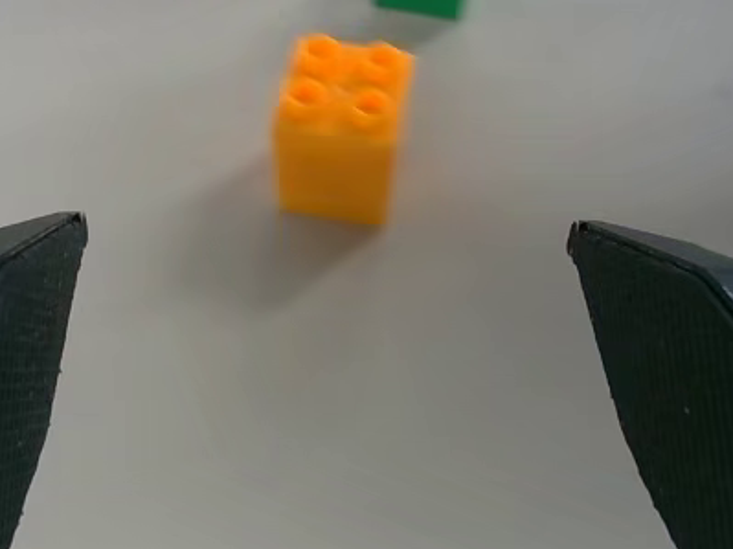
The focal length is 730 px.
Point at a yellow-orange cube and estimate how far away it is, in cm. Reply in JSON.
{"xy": [342, 107], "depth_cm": 18.9}
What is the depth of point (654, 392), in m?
0.082
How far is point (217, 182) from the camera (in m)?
0.214
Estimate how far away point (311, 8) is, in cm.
25.6
